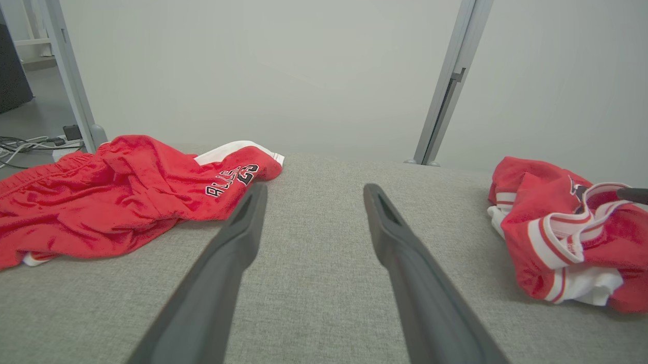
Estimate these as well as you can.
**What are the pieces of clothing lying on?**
They are lying on a flat grey surface.

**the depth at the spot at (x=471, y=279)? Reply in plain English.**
The z-distance from the camera to the spot at (x=471, y=279) is 22.8 centimetres.

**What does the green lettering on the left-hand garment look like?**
The lettering isn't green; it's black and white.

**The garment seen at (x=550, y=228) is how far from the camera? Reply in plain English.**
Measured from the camera, the garment seen at (x=550, y=228) is 18.3 centimetres away.

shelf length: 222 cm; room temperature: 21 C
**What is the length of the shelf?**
222 cm

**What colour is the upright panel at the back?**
Off-white or pale grey

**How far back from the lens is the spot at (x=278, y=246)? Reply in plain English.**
The range from the camera to the spot at (x=278, y=246) is 24.1 centimetres.

